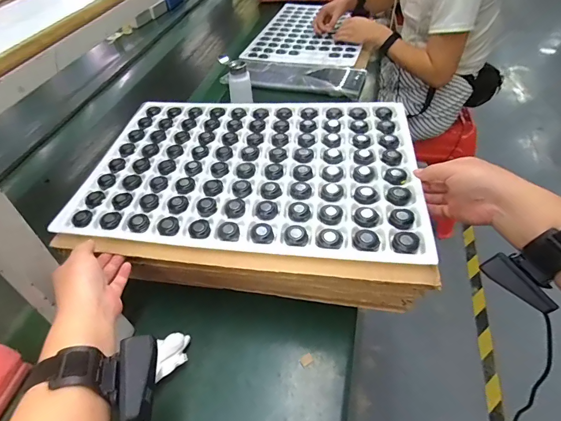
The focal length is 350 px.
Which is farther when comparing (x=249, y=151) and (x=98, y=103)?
(x=98, y=103)

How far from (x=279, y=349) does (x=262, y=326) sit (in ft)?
0.131

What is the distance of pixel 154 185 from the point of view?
1.723ft

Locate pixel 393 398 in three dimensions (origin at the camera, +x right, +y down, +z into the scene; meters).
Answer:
(0.337, 0.571, 1.100)

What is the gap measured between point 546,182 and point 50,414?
8.090ft

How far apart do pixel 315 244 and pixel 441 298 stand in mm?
1041

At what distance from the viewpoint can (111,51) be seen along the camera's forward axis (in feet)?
4.323

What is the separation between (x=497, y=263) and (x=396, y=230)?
0.353 feet

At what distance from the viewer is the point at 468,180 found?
42.4cm

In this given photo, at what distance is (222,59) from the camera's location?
0.764 m

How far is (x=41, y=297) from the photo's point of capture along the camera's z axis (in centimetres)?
39.0

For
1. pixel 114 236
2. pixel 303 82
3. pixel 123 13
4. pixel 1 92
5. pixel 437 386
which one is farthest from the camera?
pixel 437 386

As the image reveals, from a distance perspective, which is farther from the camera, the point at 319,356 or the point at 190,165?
the point at 190,165

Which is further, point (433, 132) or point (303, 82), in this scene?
point (433, 132)

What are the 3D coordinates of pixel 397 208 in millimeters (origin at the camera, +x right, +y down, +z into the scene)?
(154, -2, 485)

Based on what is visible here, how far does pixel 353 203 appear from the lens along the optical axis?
493 millimetres

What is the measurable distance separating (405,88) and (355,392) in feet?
3.219

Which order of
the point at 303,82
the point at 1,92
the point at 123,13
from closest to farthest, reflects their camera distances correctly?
the point at 1,92 < the point at 123,13 < the point at 303,82

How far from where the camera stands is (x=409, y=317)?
125.9 centimetres

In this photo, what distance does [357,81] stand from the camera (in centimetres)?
96.1

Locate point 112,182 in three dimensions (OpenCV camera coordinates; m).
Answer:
(-0.271, -0.045, 0.536)

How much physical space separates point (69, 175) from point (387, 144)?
27.38 inches

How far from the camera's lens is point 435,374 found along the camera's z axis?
1143 mm
